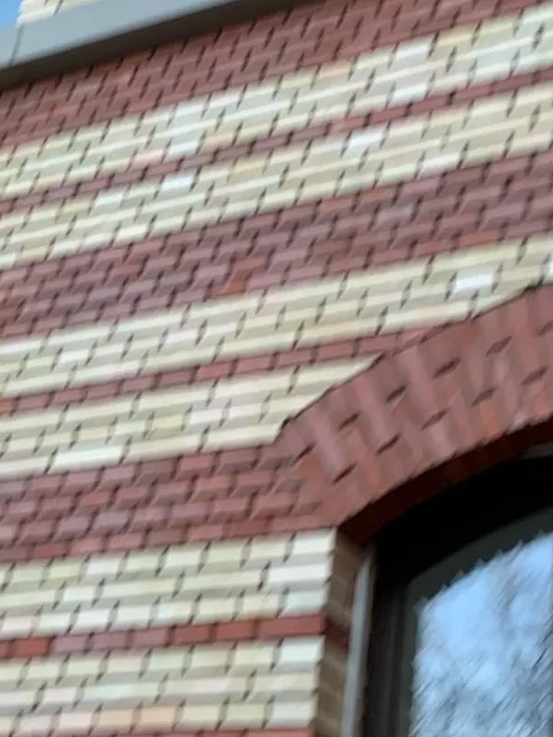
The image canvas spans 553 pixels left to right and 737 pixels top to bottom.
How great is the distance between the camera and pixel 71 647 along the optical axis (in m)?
3.91

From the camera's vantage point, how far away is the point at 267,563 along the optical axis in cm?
372

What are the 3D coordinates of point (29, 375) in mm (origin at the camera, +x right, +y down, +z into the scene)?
(-746, 22, 4512)

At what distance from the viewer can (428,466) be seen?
365 centimetres

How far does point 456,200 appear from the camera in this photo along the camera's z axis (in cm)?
397

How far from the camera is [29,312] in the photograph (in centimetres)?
467

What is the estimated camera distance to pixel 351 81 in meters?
4.41

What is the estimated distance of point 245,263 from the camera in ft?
14.1

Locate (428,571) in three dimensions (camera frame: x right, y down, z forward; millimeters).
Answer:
(397, 531, 3860)

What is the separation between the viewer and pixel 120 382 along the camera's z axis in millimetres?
4306

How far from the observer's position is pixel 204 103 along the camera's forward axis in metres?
4.71
